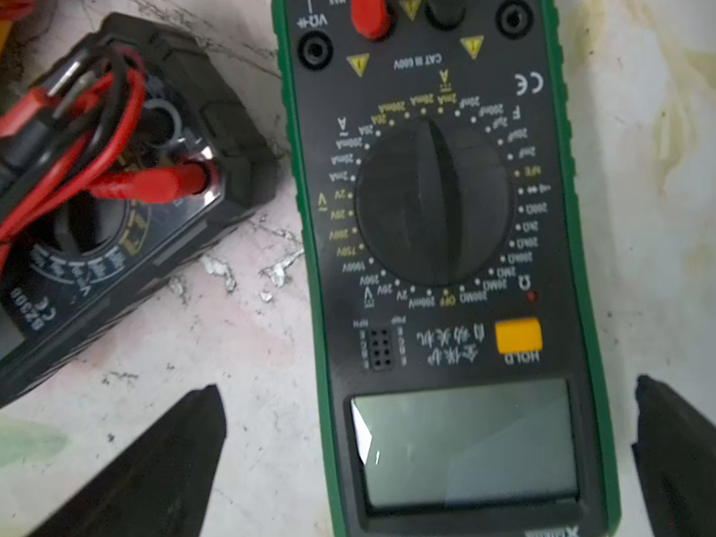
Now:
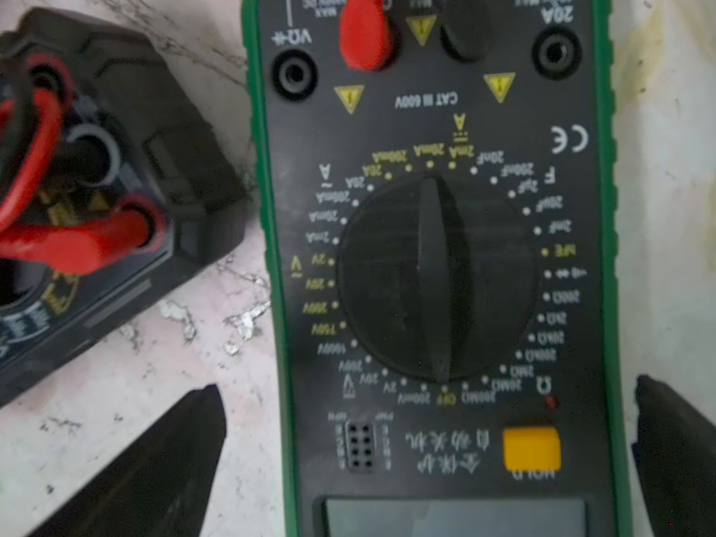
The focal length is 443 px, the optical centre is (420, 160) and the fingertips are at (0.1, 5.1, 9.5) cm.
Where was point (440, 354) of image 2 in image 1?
[440, 263]
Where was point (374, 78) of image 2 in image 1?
[376, 47]
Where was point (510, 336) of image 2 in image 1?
[495, 244]
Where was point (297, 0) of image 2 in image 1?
out of view
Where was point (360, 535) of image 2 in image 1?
[381, 428]
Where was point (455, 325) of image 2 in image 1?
[451, 238]
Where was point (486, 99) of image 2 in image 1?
[463, 57]
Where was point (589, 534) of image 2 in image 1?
[571, 408]
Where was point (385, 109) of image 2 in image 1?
[386, 70]
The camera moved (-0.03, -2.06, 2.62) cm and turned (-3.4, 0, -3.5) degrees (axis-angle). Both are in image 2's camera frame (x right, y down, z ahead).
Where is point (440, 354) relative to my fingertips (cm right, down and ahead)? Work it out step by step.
Match in image 1: (440, 263)
Lens distortion: small
Without the rotation = (440, 263) rotated by (3.4, 0, 3.5) degrees = (434, 237)
Shift in y = 237 - 354 = -117 px
Pixels from centre = 237 - 160 = 77 px
Depth = (focal length * move down - pixels from centre * move ahead) / shift = (443 * (-2.06) - 77 * 2.62) / (-117) = (-912.58 - 201.74) / (-117) = -1114.32 / (-117) = 9.5 cm
Right of the camera ~ 0.4 cm
Down from the camera ~ 3.9 cm
Offset = (right, down, depth) - fingertips = (0.4, 3.9, 9.5) - (0.1, 5.1, 9.5) = (0.3, -1.2, 0.0) cm
Is that point where the fingertips would close? maybe
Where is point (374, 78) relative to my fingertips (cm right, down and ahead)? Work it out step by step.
Match in image 1: (376, 47)
Lens distortion: small
Without the rotation = (376, 47) rotated by (3.4, 0, 3.5) degrees = (383, 16)
Shift in y = 16 - 78 = -62 px
Pixels from centre = 16 - 160 = -144 px
Depth = (focal length * move down - pixels from centre * move ahead) / shift = (443 * (-2.06) - (-144) * 2.62) / (-62) = (-912.58 - (-377.28)) / (-62) = -535.3 / (-62) = 8.6 cm
Right of the camera = (x - centre x) * depth / focal length = (374 - 420) * 8.6 / 443 = -0.9 cm
Down from the camera = (y - centre y) * depth / focal length = (78 - 160) * 8.6 / 443 = -1.6 cm
Offset = (right, down, depth) - fingertips = (-0.9, -1.6, 8.6) - (0.1, 5.1, 9.5) = (-1.0, -6.7, -0.9) cm
Is that point where the fingertips would close? no
